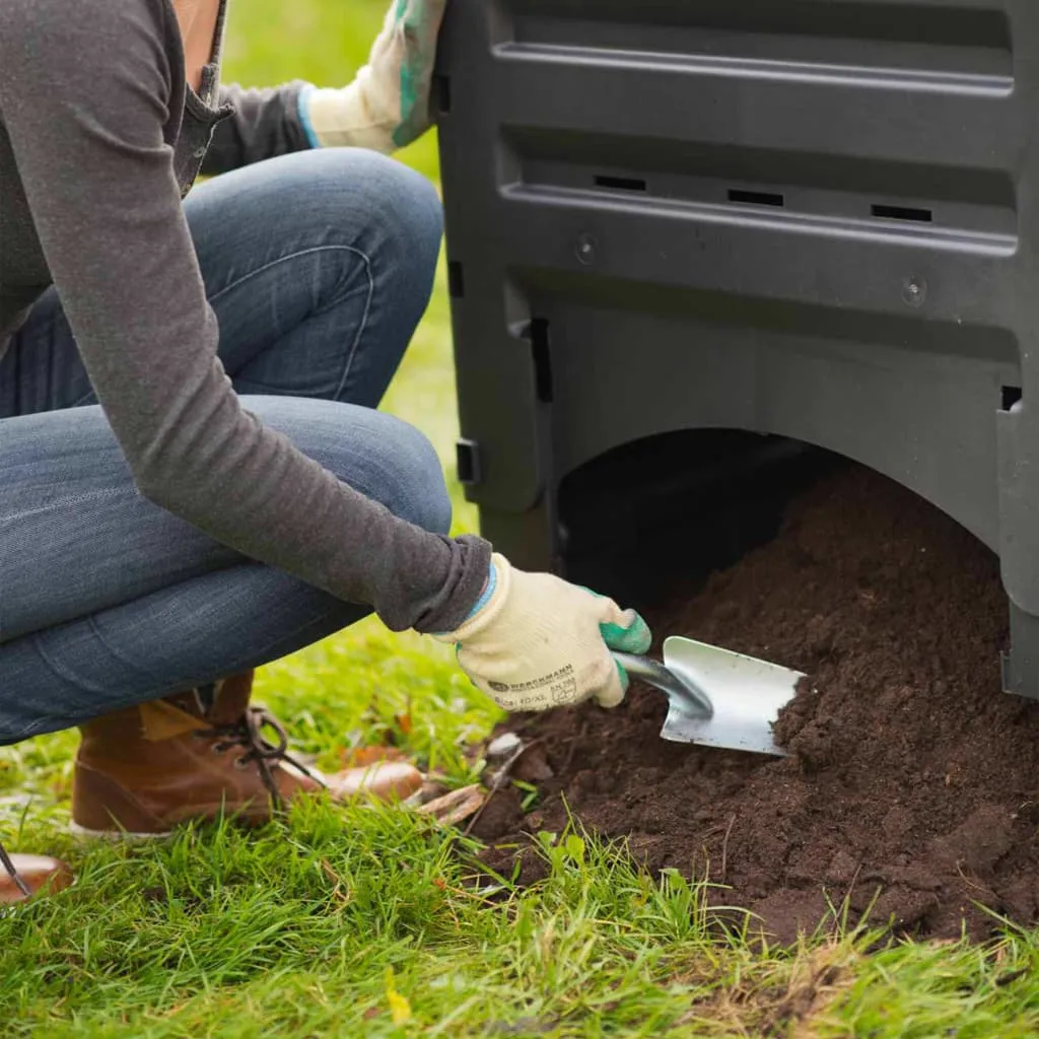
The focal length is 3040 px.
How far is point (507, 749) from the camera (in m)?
2.539
